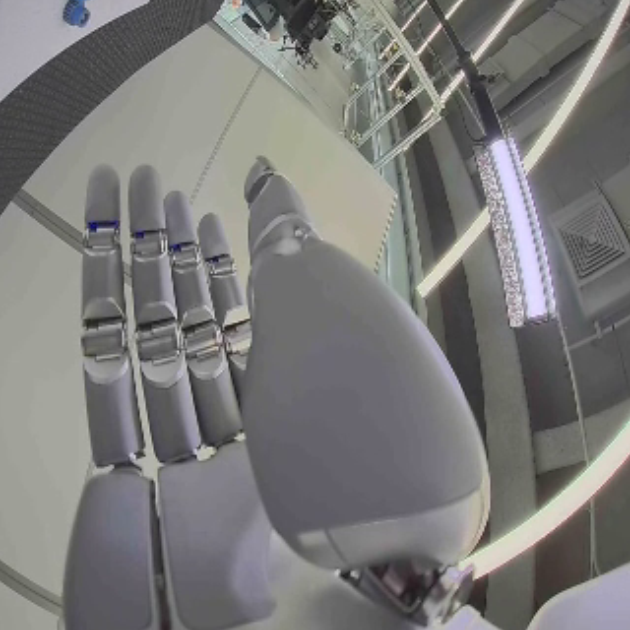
Query: Please compare the spot at (x=121, y=101) and the spot at (x=503, y=406) and say which is nearer to the camera.
Result: spot at (x=121, y=101)
Query: Would you say the spot at (x=463, y=93) or the spot at (x=528, y=382) is farther from the camera?
Result: spot at (x=463, y=93)
Query: Judge whether the spot at (x=443, y=296) lies more than 20 ft away from the camera.
Result: No.
Query: What's the camera's distance to the spot at (x=323, y=10) in feet? Number only.
Result: 4.5
Query: what is distance of the spot at (x=501, y=75) to the camera
(in feet) Number only.
Result: 8.2
Query: From the spot at (x=503, y=406), how far is the spot at (x=528, y=382) in feet? Number only.
Result: 0.8
Query: What's the distance between the spot at (x=443, y=296) and the spot at (x=121, y=101) in feet? Number only.
Result: 8.5
